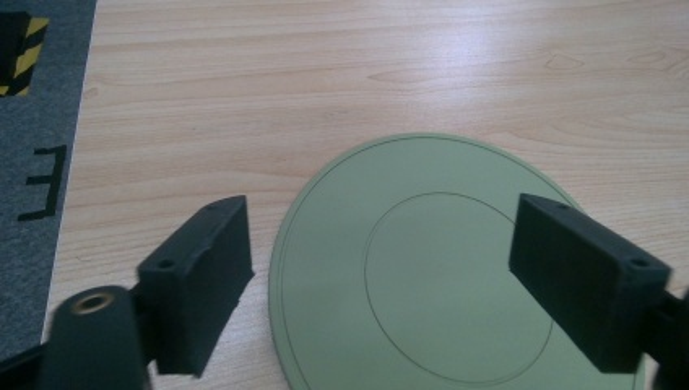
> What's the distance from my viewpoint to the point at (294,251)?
152 millimeters.
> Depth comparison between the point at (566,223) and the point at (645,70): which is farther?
The point at (645,70).
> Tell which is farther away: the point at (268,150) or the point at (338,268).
The point at (268,150).
